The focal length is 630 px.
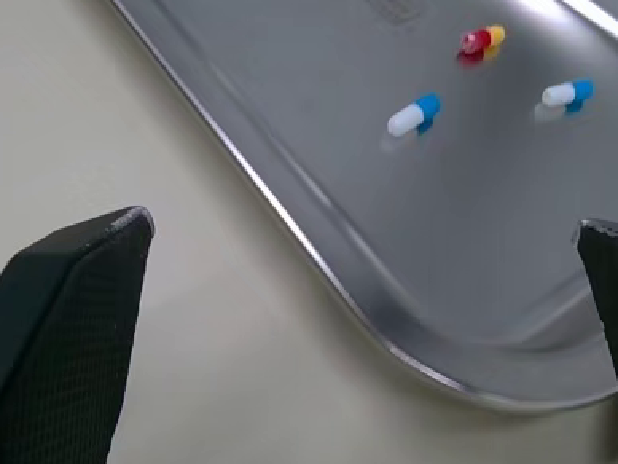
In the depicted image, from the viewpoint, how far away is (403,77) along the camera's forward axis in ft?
0.721

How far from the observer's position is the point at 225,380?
0.148 metres

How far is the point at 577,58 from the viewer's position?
243 mm

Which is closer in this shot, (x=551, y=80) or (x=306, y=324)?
(x=306, y=324)

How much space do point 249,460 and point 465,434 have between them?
0.164 ft

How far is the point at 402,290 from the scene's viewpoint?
168 mm

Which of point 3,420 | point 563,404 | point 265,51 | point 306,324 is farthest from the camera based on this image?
point 265,51

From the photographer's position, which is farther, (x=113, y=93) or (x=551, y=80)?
(x=551, y=80)

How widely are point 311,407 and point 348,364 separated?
1.4cm

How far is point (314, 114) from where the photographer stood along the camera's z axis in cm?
20.3

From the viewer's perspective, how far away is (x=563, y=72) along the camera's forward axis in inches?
9.27

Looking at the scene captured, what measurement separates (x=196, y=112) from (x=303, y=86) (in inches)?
2.03

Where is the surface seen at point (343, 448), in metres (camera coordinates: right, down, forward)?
(0.008, 0.048, 0.142)

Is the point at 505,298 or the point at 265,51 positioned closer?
the point at 505,298

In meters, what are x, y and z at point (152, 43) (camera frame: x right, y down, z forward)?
(-0.047, -0.056, 0.182)

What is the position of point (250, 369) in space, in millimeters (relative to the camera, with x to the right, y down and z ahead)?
(-14, 32, 151)

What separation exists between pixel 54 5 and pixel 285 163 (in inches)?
4.75

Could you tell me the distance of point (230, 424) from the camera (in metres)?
0.142

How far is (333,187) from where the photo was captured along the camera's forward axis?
0.186 m

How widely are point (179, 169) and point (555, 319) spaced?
0.370ft

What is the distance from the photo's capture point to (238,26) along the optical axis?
224 millimetres

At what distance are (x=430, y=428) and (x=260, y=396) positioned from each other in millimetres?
40

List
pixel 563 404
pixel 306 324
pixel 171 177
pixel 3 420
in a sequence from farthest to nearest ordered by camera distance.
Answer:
pixel 171 177 → pixel 306 324 → pixel 563 404 → pixel 3 420
